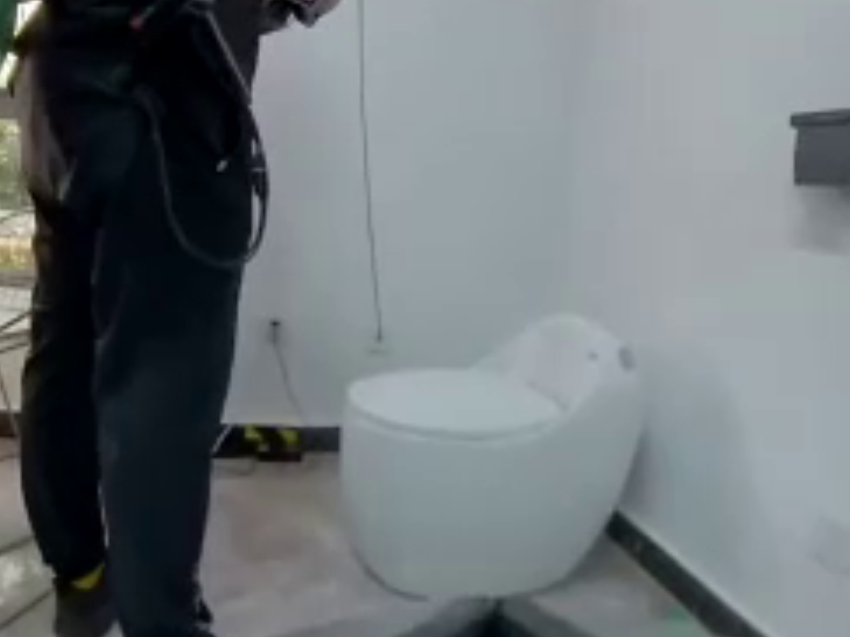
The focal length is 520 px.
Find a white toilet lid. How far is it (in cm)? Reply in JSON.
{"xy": [449, 404], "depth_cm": 108.3}
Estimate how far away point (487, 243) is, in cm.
176.5
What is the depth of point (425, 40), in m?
1.58
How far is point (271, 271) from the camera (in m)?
1.60
